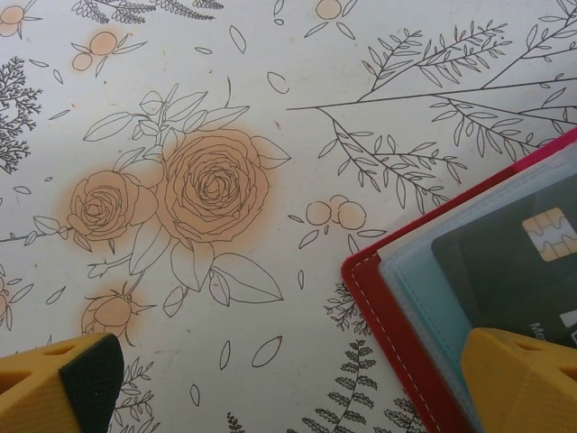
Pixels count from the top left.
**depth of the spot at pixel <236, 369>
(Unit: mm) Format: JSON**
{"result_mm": 110}

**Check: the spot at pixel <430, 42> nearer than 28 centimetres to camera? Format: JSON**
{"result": true}

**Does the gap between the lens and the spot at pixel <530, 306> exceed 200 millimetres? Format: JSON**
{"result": false}

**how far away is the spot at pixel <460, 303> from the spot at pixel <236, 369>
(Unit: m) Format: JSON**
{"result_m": 0.069}

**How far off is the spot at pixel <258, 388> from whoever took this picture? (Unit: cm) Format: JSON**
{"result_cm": 10.8}

